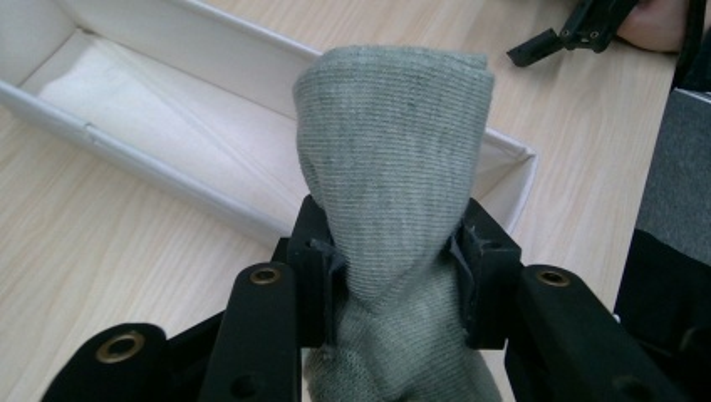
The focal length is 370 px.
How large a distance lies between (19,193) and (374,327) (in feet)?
1.159

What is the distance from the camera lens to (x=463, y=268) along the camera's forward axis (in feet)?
0.276

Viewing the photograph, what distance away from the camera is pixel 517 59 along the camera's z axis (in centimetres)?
32.5

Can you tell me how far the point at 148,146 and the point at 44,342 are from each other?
0.527ft

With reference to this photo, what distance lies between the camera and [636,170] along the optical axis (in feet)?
1.002

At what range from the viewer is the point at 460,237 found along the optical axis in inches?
3.52

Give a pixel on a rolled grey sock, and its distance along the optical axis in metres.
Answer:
[394, 158], 0.081 metres

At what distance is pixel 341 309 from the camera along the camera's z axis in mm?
86

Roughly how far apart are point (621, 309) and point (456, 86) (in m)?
0.357

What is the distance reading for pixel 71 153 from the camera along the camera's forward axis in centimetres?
30.8

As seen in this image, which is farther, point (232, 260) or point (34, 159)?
point (34, 159)

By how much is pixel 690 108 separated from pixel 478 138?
1412 millimetres

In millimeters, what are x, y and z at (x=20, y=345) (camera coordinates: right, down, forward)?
(-237, 103, 256)

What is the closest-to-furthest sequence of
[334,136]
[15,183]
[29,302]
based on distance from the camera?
[334,136] < [29,302] < [15,183]

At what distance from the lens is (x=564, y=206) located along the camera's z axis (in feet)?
0.965

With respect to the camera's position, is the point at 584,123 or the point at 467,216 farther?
the point at 584,123

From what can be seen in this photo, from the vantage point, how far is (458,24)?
35.8 cm

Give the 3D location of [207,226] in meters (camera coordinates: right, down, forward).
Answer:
(-0.117, 0.020, 0.286)
